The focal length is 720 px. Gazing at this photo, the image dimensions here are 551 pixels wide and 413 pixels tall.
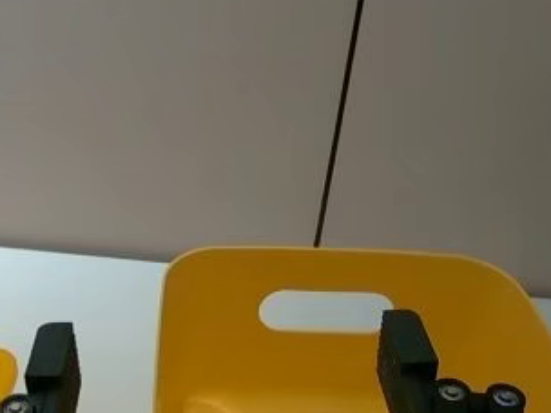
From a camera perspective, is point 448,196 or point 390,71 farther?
point 448,196

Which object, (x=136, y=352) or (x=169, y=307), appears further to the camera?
(x=136, y=352)

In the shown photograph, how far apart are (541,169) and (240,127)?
0.213 m

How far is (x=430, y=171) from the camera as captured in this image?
0.522 meters

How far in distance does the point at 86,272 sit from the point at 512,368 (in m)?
0.309

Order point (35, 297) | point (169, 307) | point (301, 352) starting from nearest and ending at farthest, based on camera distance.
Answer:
point (169, 307)
point (301, 352)
point (35, 297)

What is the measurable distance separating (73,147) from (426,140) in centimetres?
24.9

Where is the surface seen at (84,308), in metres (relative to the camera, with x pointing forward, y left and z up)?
(0.506, 0.139, -0.075)

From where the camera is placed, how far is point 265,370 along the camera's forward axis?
450 mm

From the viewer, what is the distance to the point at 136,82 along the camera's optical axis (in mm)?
477

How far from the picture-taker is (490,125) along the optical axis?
50.0 centimetres

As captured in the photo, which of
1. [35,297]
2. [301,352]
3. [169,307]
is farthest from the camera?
[35,297]

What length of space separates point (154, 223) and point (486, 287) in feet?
0.816

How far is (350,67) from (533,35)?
11.3cm

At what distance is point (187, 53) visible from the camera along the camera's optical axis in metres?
0.467

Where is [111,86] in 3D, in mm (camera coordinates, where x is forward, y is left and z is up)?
(479, 112, 82)

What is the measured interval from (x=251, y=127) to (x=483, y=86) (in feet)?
0.506

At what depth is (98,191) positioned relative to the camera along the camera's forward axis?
0.527m

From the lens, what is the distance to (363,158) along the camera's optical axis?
1.691ft

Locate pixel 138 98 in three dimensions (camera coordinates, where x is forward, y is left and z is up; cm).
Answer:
(48.5, 9.4, 7.4)

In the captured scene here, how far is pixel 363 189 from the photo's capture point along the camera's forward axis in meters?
0.531

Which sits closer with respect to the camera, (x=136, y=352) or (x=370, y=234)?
(x=136, y=352)

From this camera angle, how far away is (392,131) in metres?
0.503
